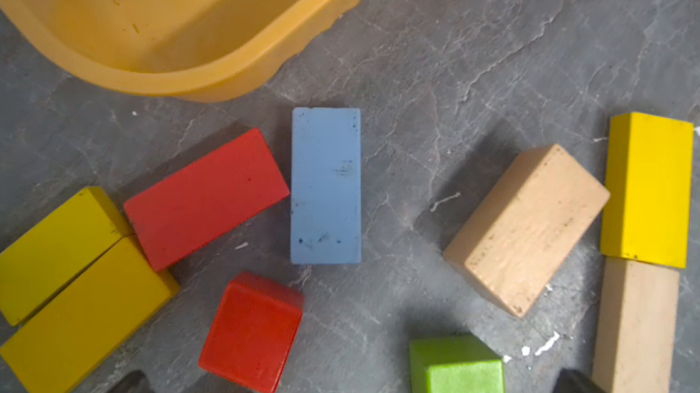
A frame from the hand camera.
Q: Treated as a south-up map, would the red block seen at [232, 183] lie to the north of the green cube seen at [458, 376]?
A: no
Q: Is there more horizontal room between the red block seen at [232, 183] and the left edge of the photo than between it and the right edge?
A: no
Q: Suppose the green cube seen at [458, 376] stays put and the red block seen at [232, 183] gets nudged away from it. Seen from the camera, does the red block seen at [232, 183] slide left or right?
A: left
